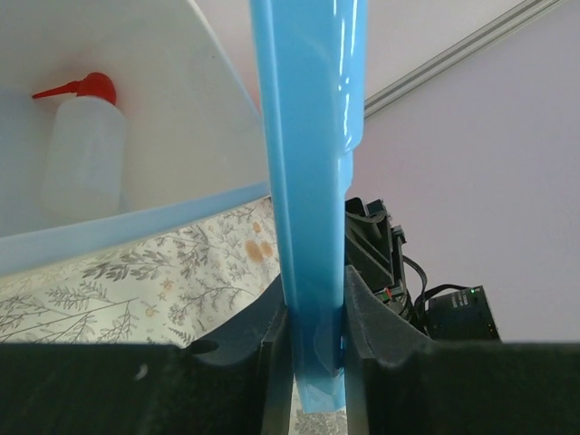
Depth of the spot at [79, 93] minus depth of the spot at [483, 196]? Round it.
-33 centimeters

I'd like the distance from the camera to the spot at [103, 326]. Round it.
36 centimeters

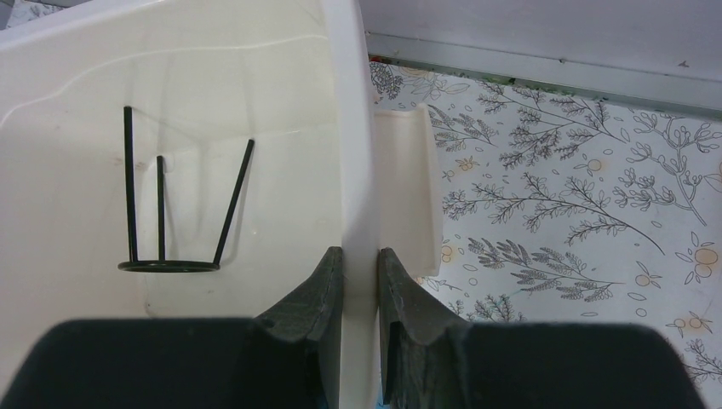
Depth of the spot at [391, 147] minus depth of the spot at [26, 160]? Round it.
-10 centimeters

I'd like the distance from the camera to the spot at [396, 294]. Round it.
9 centimeters

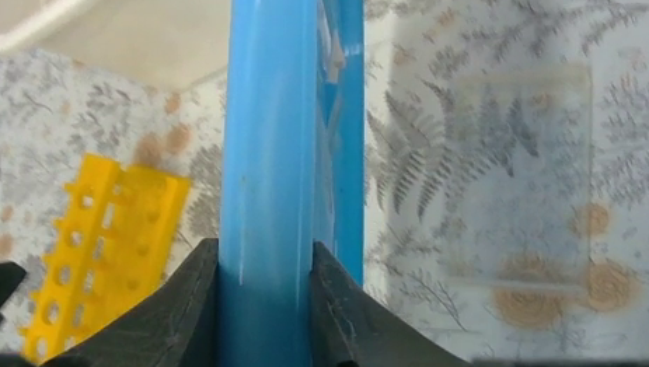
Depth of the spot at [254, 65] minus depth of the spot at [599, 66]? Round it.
-27 centimeters

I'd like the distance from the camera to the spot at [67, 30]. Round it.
42 centimeters

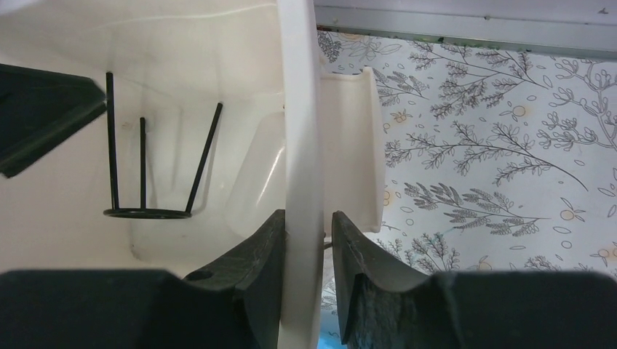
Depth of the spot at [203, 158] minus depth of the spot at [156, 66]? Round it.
8 centimeters

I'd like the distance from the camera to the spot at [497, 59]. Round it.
27 centimeters

